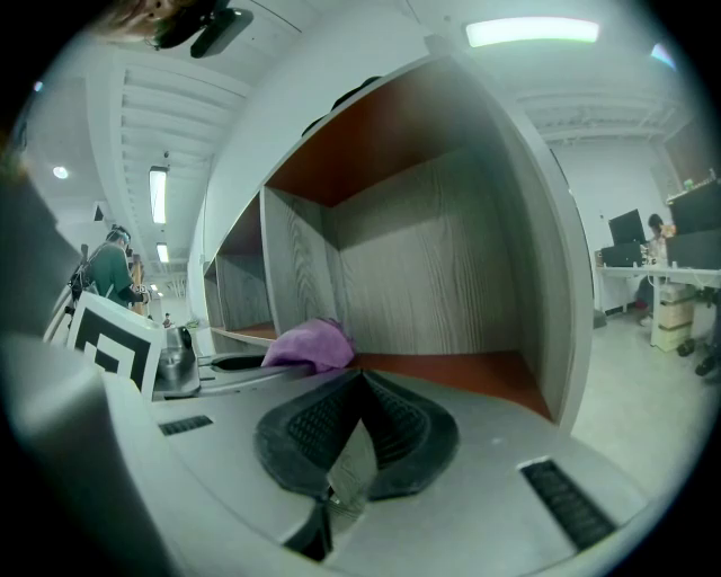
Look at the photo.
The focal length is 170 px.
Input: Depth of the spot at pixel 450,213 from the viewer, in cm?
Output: 19.6 cm.
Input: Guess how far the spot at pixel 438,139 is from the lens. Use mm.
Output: 160 mm.
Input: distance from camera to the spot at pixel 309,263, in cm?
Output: 24.6 cm.
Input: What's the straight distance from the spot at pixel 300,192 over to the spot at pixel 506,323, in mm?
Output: 336 mm.
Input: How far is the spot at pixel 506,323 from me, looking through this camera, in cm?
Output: 16.6 cm.
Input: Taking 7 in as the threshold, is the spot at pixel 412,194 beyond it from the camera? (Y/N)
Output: Y.
